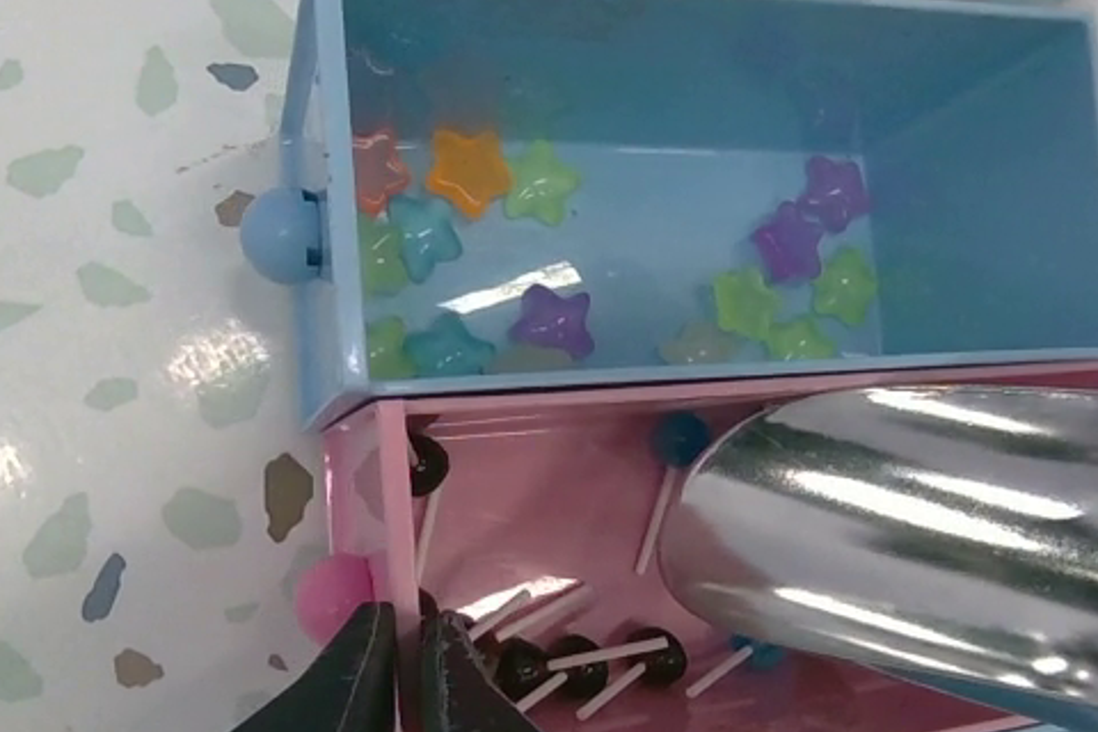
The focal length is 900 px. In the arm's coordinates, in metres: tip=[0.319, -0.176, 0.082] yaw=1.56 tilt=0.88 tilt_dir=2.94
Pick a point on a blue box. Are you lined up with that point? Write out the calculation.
Blue box: pixel (685, 101)
Where the gripper would land, going straight down: (355, 582)
Gap right in the picture ≈ 0.074 m
Gap up in the picture ≈ 0.114 m
Picture right, in the arm's axes = (cos(yaw), sin(yaw)) = (cos(1.56), sin(1.56)) = (0.011, 1.000)
Picture up, in the arm's axes = (-sin(yaw), cos(yaw)) = (-1.000, 0.011)
Move = gap right * picture right + gap up * picture up = 0.074 * (0.011, 1.000) + 0.114 * (-1.000, 0.011) = (-0.113, 0.075) m
Goal = tip + move = (0.319, -0.176) + (-0.113, 0.075) = (0.206, -0.101) m
Length of the move = sqrt((-0.113)^2 + 0.075^2) = 0.136 m
Lined up (within 0.02 m)? 0.136 >= 0.02, so no
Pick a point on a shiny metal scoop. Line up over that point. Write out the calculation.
Shiny metal scoop: pixel (975, 536)
Where the gripper would land, going straight down: (355, 582)
Gap right in the picture ≈ 0.096 m
Gap up in the picture ≈ 0.014 m
Picture right, in the arm's axes = (cos(yaw), sin(yaw)) = (cos(1.56), sin(1.56)) = (0.011, 1.000)
Picture up, in the arm's axes = (-sin(yaw), cos(yaw)) = (-1.000, 0.011)
Move = gap right * picture right + gap up * picture up = 0.096 * (0.011, 1.000) + 0.014 * (-1.000, 0.011) = (-0.013, 0.096) m
Goal = tip + move = (0.319, -0.176) + (-0.013, 0.096) = (0.306, -0.080) m
Length of the move = sqrt((-0.013)^2 + 0.096^2) = 0.097 m
Lined up before the move (within 0.02 m)? 0.097 >= 0.02, so no
